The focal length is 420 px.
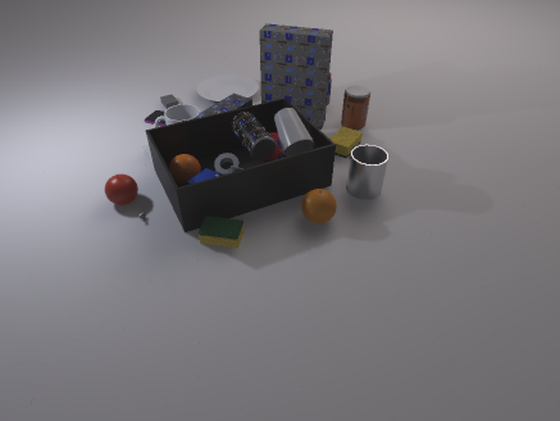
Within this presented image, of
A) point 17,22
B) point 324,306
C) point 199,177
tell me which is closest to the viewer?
point 324,306

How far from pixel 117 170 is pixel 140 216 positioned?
0.724ft

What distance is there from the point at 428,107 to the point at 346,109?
12.82 inches

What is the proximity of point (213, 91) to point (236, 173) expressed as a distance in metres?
0.649

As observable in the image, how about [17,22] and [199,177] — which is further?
[17,22]

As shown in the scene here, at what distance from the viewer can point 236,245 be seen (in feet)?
2.903

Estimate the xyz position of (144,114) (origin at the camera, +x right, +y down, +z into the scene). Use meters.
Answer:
(-0.427, -0.299, 1.324)

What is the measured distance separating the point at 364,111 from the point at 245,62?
2.077 ft

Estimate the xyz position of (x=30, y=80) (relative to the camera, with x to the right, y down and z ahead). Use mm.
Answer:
(-895, -465, 1509)

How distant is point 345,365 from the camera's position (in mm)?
692

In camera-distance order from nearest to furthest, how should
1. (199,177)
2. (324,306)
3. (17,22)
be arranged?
(324,306), (199,177), (17,22)

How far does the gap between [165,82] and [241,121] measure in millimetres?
631

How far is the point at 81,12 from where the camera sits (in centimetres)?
210.1

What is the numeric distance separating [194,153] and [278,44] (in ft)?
1.208

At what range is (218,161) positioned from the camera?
991 millimetres

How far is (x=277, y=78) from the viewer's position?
119.6 centimetres

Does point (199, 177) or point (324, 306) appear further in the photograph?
point (199, 177)

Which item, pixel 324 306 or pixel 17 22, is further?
pixel 17 22

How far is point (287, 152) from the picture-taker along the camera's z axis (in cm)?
100.5

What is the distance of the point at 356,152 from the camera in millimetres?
1016

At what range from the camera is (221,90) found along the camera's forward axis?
1446 millimetres

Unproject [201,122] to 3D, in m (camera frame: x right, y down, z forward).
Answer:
(-0.199, -0.223, 1.073)

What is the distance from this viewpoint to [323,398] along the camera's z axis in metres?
0.650
